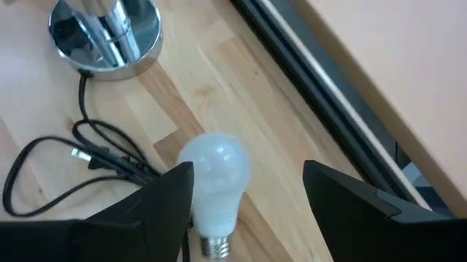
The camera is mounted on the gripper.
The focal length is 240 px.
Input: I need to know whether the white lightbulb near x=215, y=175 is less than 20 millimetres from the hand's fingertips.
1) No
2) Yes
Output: 1
